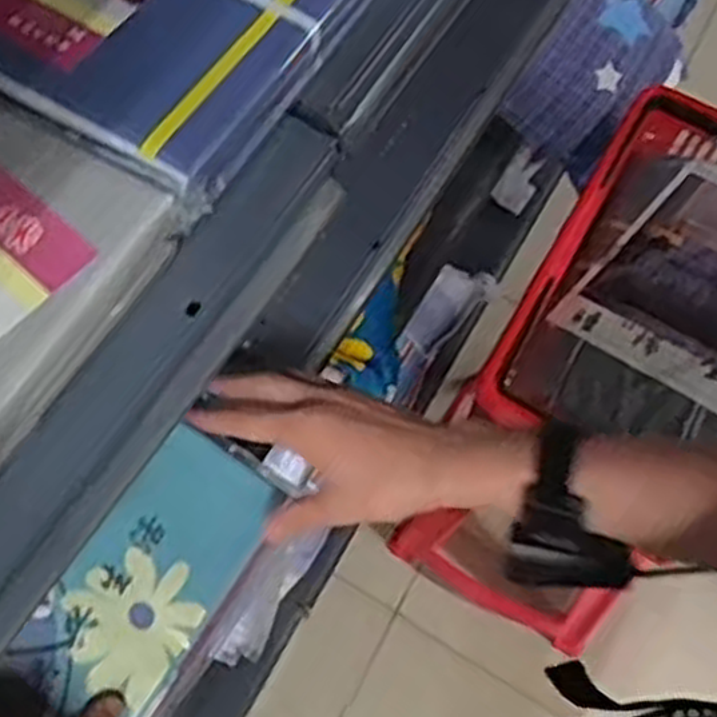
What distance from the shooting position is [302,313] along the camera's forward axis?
1007 mm

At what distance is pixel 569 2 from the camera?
4.035 feet

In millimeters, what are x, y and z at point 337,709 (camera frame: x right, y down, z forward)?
(-36, 519, 1514)

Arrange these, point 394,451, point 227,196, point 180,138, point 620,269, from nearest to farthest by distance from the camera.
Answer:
1. point 180,138
2. point 227,196
3. point 394,451
4. point 620,269

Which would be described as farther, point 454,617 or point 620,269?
point 454,617

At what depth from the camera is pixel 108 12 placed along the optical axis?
0.414 meters

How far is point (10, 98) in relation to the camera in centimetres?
39.3

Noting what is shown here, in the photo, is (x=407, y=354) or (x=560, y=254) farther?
(x=407, y=354)

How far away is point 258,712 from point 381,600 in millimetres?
249

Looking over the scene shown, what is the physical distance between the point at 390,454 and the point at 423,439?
0.022m

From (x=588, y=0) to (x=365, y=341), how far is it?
0.556 meters

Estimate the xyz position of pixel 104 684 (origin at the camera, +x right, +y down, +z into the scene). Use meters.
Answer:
(-0.158, 0.201, 0.613)

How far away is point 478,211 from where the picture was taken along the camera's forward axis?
159.5 cm

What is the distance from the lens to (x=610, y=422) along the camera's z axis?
986mm

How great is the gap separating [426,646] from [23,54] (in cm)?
131.9

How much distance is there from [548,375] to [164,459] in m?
0.475

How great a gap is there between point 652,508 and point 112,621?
13.36 inches

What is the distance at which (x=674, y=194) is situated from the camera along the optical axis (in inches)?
42.79

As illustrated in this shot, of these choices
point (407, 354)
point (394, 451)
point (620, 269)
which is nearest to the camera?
point (394, 451)

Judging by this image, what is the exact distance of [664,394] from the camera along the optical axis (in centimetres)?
97.1

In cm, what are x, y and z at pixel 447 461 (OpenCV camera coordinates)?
(5.0, 5.7, 56.8)

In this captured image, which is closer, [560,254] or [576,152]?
[560,254]

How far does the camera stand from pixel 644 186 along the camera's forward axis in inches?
42.91
